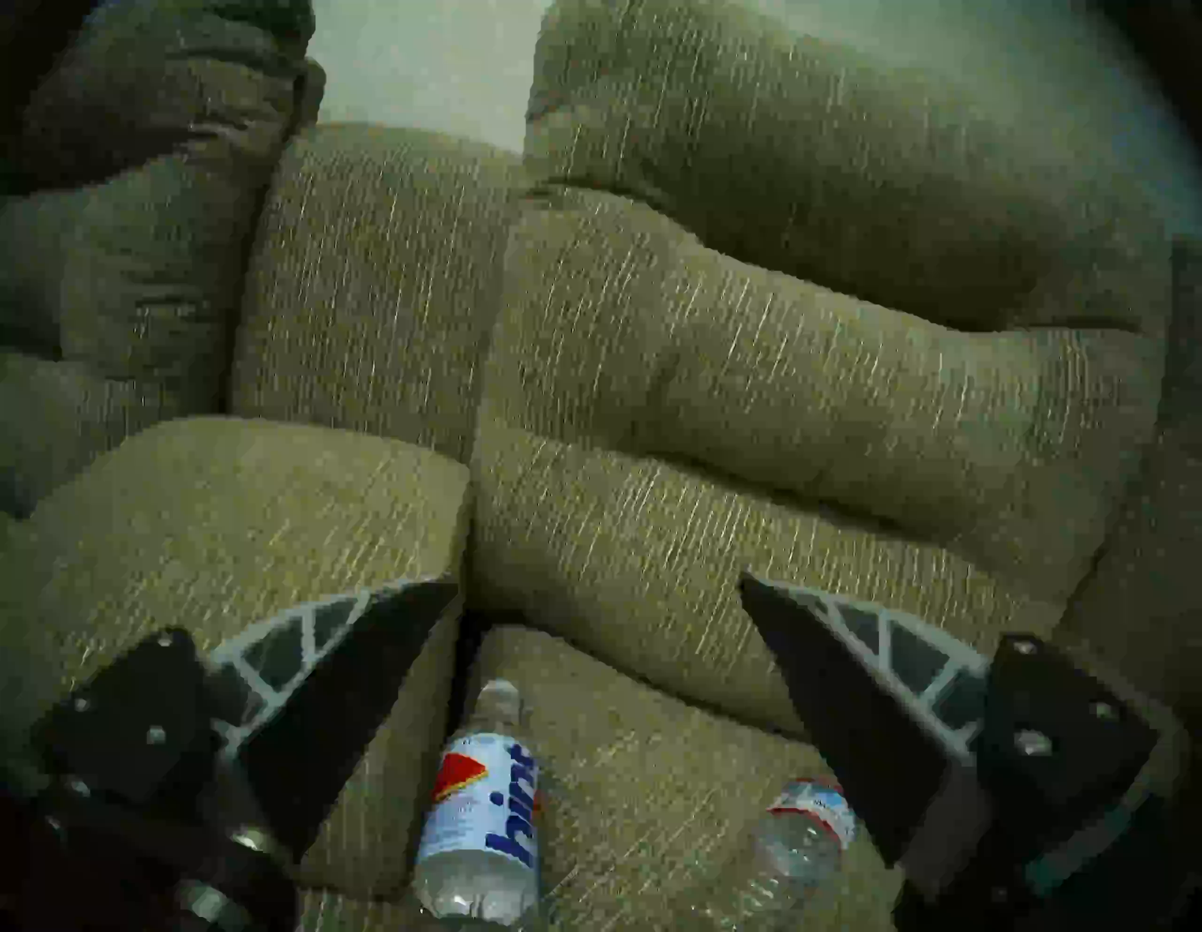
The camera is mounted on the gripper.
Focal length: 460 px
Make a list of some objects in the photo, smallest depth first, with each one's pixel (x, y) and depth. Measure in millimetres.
hint water bottle: [477, 863], 198 mm
hint water bottle: [798, 844], 259 mm
beige fabric couch: [742, 291], 380 mm

